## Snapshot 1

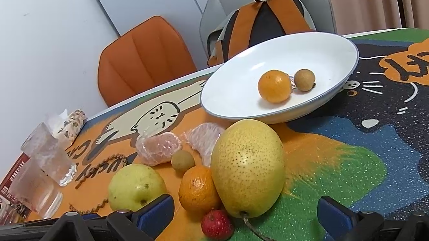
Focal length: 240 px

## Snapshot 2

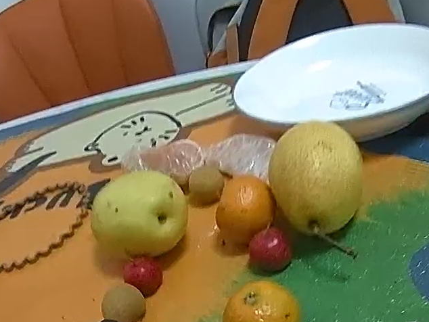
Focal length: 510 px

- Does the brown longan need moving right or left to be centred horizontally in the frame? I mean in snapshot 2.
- right
